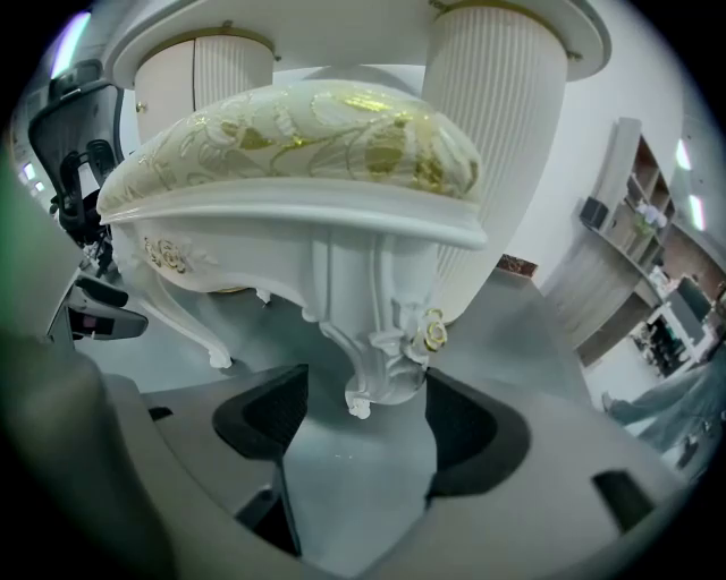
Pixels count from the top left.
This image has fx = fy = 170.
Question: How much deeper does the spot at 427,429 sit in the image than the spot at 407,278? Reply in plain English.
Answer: The spot at 427,429 sits 225 millimetres further back.

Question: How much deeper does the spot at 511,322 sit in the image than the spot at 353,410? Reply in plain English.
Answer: The spot at 511,322 sits 224 millimetres further back.

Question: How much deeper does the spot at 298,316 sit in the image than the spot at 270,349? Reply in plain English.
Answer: The spot at 298,316 sits 73 millimetres further back.

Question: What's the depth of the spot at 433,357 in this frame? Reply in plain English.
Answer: Maybe 423 millimetres.

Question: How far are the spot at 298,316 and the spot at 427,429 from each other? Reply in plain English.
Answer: The distance is about 437 millimetres.

